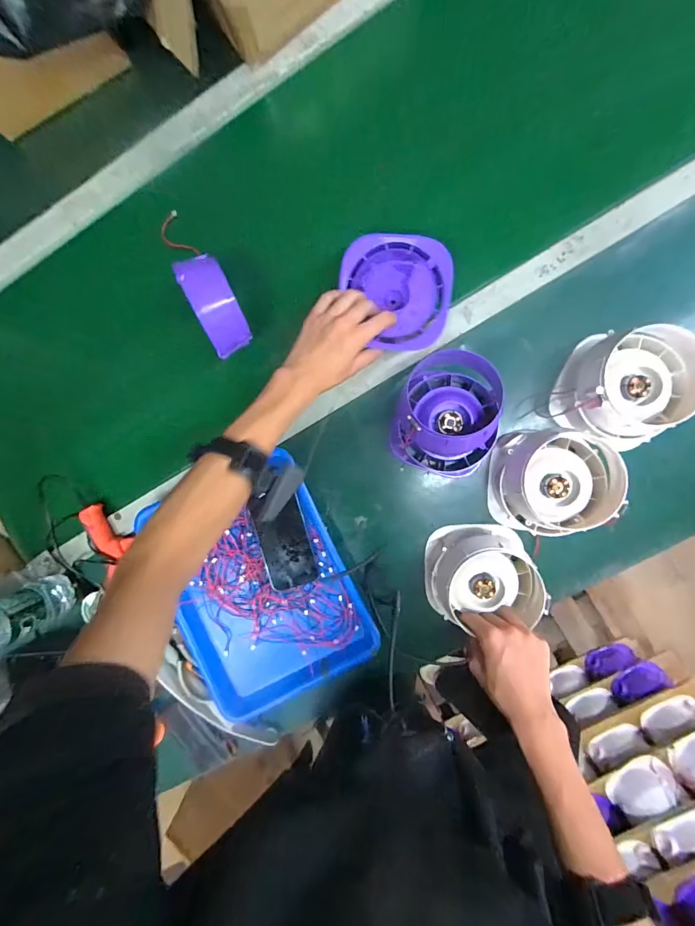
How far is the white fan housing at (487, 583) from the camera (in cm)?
51.3
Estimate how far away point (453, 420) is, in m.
0.483
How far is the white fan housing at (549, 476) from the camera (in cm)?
51.1
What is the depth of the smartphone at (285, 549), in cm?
55.8
